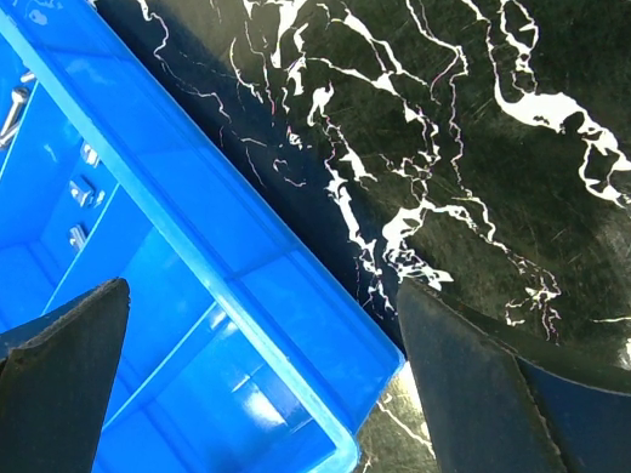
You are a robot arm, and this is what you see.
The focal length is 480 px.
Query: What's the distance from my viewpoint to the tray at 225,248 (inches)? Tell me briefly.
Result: 8.6 in.
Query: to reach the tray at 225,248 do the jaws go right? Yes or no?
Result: No
